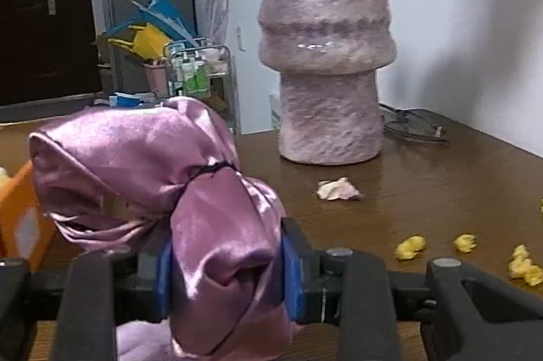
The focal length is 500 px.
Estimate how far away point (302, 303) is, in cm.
9.6
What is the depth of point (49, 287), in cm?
9.0
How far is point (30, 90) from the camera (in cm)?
462.4
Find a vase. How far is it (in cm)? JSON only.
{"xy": [325, 8], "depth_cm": 42.8}
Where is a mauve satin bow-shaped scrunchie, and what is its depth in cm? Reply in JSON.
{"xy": [169, 159], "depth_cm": 14.6}
